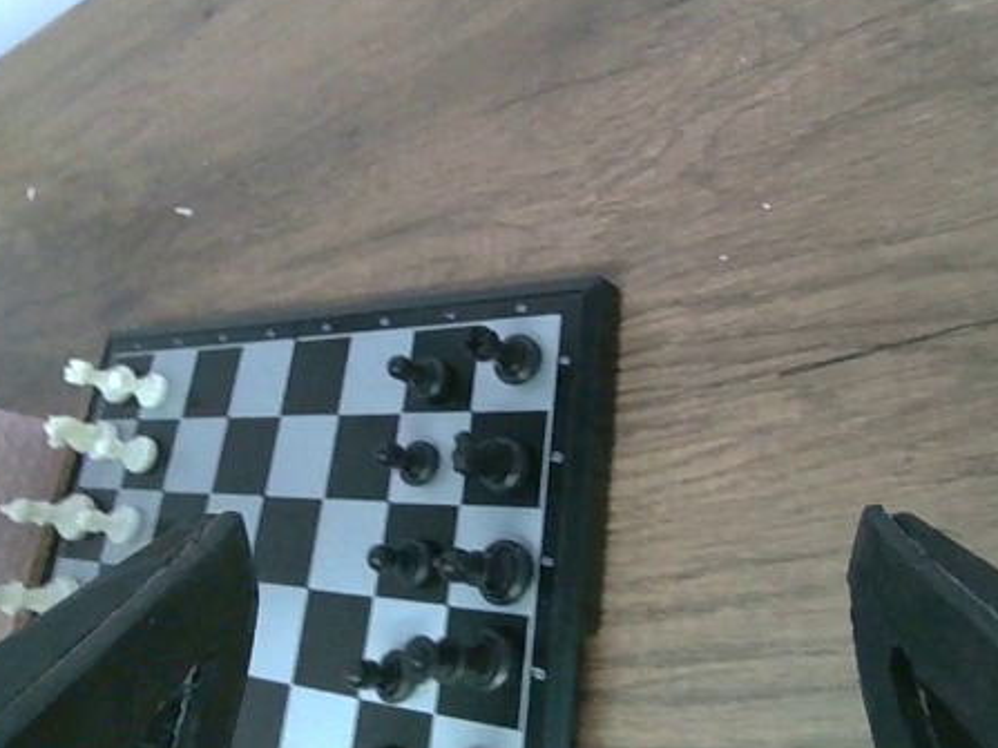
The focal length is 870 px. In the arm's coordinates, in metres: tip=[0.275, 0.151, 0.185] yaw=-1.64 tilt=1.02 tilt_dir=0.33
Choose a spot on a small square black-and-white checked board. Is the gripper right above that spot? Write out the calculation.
Small square black-and-white checked board: at (280, 409)
Spot straight below the gripper: (897, 639)
Offset right in the image: about -0.221 m
Offset up in the image: about 0.089 m
Image right, in the arm's axes = (cos(yaw), sin(yaw)) = (cos(-1.64), sin(-1.64)) = (-0.069, -0.998)
Image up, in the arm's axes = (-sin(yaw), cos(yaw)) = (0.998, -0.069)
Move = offset right * image right + offset up * image up = -0.221 * (-0.069, -0.998) + 0.089 * (0.998, -0.069) = (0.104, 0.214) m
Goal = tip + move = (0.275, 0.151) + (0.104, 0.214) = (0.379, 0.365) m
Length of the move = sqrt(0.104^2 + 0.214^2) = 0.238 m
Lined up (within 0.02 m)? 0.238 >= 0.02, so no
